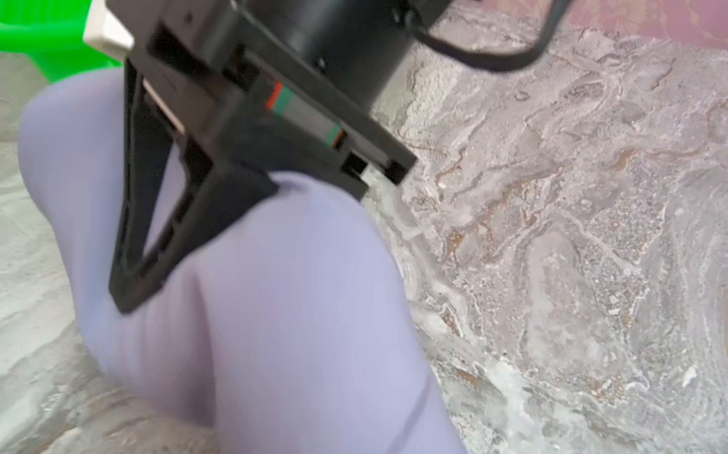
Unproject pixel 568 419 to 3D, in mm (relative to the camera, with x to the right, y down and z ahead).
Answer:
(86, 76, 181)

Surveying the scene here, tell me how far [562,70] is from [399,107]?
14.9 cm

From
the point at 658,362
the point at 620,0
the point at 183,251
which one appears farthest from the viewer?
the point at 620,0

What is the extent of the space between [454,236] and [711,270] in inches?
5.30

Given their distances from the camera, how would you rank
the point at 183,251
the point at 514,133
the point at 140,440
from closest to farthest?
the point at 183,251 → the point at 140,440 → the point at 514,133

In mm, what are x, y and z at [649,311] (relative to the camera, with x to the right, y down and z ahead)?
(141, 40, 217)

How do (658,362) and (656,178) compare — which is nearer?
(658,362)

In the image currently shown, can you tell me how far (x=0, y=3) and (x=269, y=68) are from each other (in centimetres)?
25.7

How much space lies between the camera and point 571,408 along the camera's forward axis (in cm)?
18.5

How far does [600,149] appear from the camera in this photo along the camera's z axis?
30.8 cm

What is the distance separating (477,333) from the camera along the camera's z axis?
21.0 centimetres

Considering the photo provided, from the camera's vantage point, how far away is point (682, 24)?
46.7 cm

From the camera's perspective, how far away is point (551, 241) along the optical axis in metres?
0.251

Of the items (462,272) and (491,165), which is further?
(491,165)

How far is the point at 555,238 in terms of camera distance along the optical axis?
0.825 ft

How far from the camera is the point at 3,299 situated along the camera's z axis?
22.8cm

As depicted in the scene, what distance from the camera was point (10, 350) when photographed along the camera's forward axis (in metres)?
0.208

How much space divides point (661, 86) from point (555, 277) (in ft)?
0.751

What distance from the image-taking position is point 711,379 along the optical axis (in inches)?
7.58

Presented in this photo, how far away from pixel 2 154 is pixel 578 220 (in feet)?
1.295

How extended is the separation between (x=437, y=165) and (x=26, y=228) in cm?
26.0

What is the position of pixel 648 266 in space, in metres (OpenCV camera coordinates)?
(0.153, 0.021, 0.237)

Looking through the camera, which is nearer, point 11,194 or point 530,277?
point 530,277
